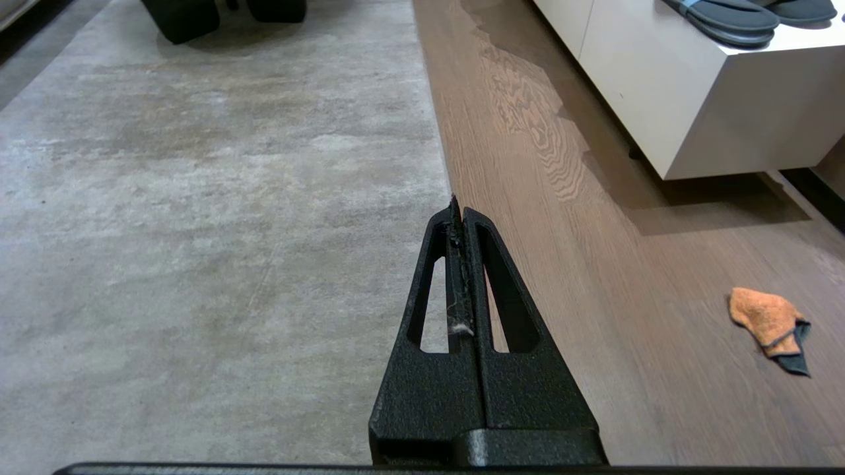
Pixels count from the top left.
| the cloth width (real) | 10.1 cm |
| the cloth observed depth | 81.9 cm |
